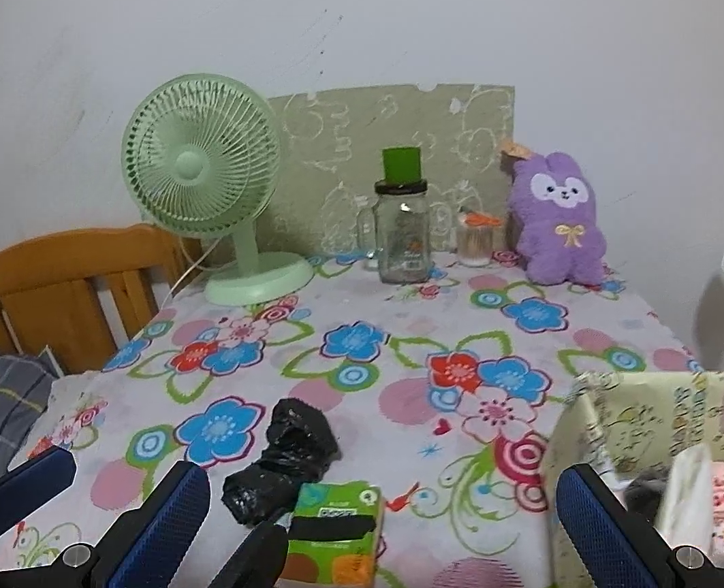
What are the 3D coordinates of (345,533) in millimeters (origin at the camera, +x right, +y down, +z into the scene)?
(-11, 135, 211)

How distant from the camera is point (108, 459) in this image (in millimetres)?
309

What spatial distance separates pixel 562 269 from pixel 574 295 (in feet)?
0.138

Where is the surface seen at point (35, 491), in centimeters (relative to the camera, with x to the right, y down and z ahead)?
(-13.1, 7.1, 11.3)

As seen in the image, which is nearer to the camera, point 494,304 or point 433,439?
point 433,439

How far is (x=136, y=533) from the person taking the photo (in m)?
0.070

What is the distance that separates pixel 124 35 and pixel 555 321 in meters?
0.863

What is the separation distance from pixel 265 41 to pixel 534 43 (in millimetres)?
428

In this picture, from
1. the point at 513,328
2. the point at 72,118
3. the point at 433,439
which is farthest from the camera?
the point at 72,118

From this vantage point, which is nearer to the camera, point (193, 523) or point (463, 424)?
point (193, 523)

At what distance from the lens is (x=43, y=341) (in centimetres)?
85.3

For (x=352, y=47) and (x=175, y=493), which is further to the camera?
(x=352, y=47)

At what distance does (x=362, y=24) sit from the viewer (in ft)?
1.857

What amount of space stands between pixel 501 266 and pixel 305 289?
0.298 meters

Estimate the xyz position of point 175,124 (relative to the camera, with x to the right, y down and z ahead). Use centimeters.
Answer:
(-22.1, -20.7, 43.7)

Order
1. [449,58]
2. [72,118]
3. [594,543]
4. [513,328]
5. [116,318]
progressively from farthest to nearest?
[116,318]
[72,118]
[449,58]
[513,328]
[594,543]

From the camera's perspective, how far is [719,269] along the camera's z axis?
2.071ft

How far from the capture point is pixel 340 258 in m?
0.705

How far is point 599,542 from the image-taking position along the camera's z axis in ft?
0.236

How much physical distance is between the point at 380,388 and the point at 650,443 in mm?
236

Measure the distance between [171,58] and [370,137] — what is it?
391 millimetres

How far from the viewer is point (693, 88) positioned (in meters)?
0.508

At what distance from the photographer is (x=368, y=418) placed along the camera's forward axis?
33.9 centimetres
